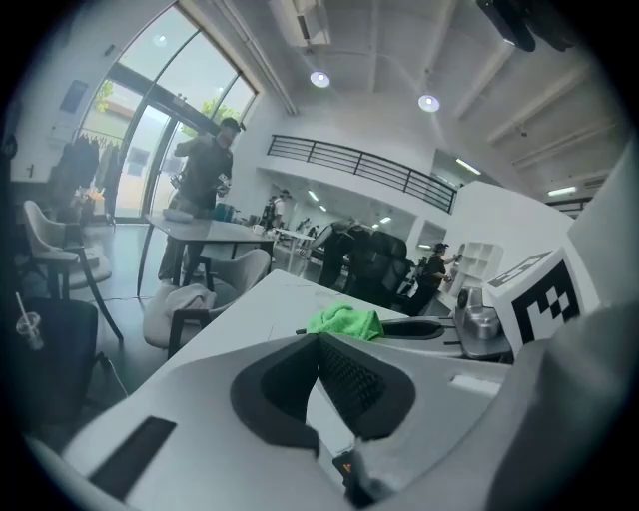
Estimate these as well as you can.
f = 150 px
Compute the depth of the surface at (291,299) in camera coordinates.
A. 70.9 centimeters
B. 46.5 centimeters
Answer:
B
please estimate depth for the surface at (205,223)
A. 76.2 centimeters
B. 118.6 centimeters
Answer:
B
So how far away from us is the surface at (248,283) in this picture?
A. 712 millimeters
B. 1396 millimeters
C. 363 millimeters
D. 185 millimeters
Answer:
A
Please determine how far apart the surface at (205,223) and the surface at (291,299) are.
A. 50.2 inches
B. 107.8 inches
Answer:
A
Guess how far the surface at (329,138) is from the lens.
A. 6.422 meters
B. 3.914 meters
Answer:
B
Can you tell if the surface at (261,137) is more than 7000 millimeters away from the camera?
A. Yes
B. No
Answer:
B
